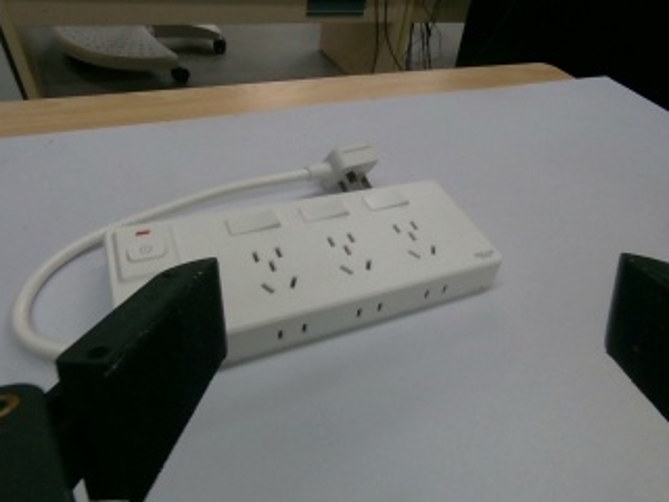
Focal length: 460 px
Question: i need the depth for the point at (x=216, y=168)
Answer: 34.3cm

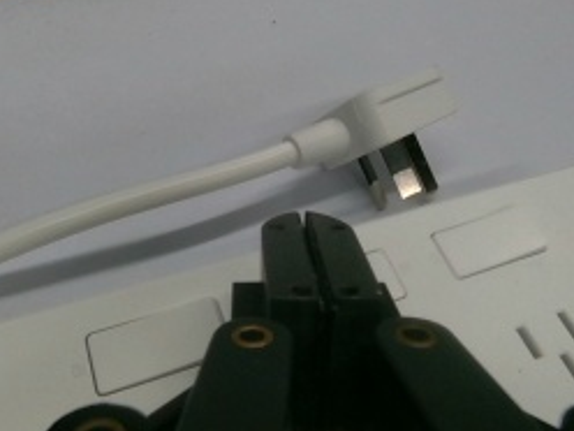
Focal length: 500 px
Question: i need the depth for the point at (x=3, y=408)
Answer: 9.4cm

